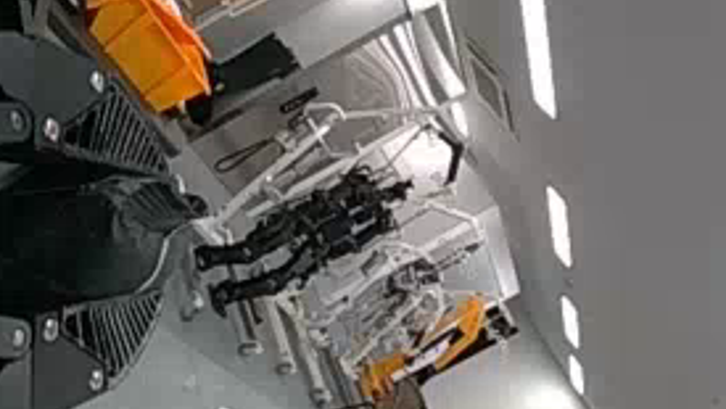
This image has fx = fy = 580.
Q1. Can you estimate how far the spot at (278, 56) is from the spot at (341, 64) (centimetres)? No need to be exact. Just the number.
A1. 71

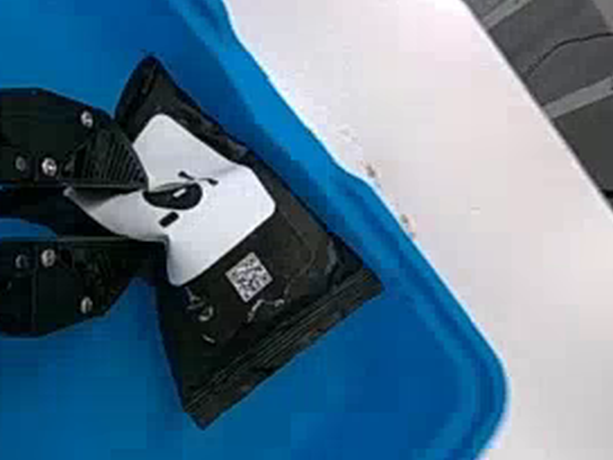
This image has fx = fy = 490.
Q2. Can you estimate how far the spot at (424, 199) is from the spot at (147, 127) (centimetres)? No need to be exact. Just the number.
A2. 18

